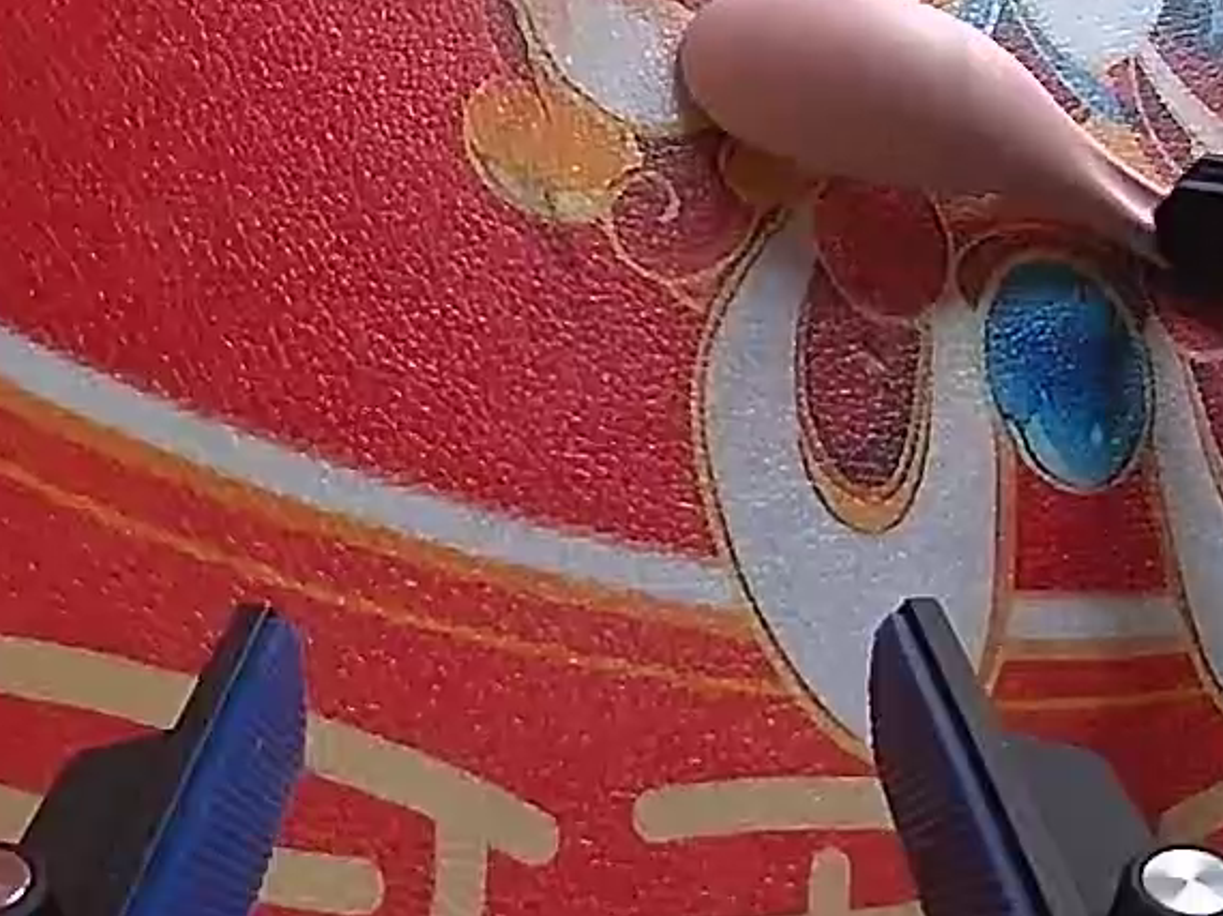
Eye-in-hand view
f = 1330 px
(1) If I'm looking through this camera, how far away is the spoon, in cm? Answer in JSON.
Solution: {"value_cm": 19}
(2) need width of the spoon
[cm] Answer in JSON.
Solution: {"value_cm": 3}
